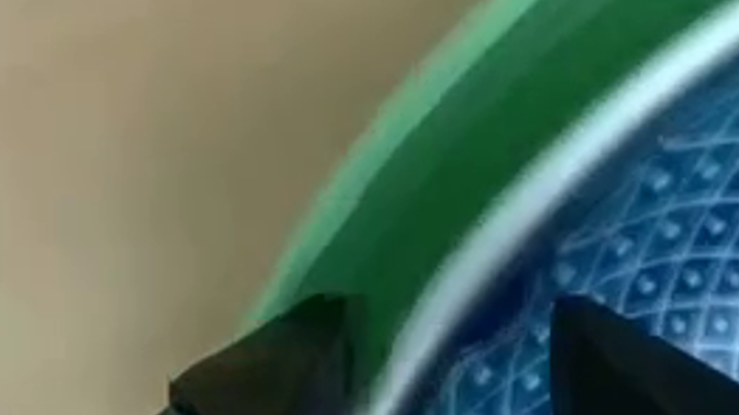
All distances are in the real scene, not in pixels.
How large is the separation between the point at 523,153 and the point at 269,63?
3.7cm

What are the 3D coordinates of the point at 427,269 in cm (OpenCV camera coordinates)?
(0.8, 0.8, 12.4)

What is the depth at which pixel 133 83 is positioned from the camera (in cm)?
12.1

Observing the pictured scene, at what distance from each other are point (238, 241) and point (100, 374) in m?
0.030

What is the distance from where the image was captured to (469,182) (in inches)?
4.88

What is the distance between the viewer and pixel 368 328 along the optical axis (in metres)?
0.123

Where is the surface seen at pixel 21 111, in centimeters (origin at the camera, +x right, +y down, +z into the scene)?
(-4.6, -1.3, 11.8)

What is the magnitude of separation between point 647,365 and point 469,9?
2.57 inches

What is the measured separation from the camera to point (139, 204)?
0.423 feet

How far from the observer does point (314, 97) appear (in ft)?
0.428

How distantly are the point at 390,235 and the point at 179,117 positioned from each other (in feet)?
0.110

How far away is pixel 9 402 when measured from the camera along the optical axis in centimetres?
13.5

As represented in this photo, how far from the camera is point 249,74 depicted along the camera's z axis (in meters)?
0.126

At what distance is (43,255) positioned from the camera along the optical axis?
0.418 ft

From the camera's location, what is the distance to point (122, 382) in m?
0.140

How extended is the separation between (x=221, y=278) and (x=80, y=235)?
22 millimetres

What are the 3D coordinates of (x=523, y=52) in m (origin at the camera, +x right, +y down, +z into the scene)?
(0.020, -0.021, 0.122)

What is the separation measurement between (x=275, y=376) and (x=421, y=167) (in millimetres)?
50
